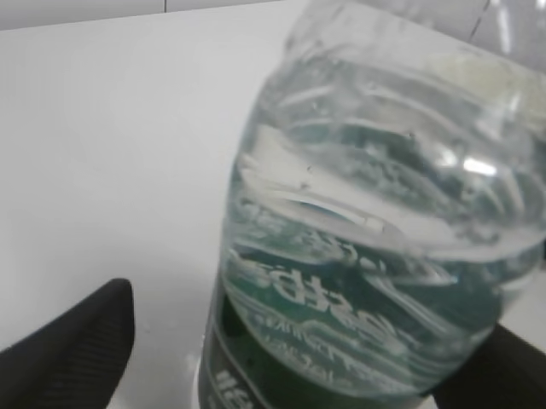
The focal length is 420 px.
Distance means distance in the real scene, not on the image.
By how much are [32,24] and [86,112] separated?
0.479ft

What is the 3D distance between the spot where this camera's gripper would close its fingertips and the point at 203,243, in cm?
9.2

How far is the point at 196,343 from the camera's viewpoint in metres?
0.16

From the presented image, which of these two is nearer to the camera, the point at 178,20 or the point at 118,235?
the point at 118,235

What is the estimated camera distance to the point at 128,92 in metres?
0.29

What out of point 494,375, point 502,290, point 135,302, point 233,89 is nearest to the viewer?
point 494,375

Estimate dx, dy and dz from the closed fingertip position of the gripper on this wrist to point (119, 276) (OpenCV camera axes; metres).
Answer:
(-0.067, 0.002, 0.055)

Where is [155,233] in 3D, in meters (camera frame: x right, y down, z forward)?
(-0.057, 0.019, 0.198)

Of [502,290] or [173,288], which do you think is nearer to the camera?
[173,288]

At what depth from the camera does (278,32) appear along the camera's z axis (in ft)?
1.56

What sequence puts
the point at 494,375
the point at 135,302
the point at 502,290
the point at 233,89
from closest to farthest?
the point at 494,375, the point at 135,302, the point at 502,290, the point at 233,89

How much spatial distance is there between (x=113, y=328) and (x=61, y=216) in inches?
4.18

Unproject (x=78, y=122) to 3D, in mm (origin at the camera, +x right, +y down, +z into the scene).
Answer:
(-115, -41, 246)

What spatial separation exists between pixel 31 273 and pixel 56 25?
0.25 metres

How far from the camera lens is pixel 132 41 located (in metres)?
0.35

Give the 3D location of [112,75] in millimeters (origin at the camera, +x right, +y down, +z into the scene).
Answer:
(-116, -83, 298)

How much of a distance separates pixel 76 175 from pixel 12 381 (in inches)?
6.19

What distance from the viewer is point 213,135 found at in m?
0.28

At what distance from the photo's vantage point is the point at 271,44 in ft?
1.47

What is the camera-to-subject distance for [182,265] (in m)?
0.19

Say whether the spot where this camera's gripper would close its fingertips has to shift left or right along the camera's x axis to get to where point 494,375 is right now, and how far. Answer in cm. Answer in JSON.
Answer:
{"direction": "right", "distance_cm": 4.0}

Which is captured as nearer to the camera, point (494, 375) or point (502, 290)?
point (494, 375)

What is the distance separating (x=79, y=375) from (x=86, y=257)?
0.10 metres

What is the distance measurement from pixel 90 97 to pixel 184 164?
82 mm

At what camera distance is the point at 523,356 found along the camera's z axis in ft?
0.27

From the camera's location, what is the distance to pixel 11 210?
0.18m

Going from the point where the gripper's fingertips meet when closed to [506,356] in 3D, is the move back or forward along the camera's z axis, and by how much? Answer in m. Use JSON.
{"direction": "back", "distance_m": 0.038}
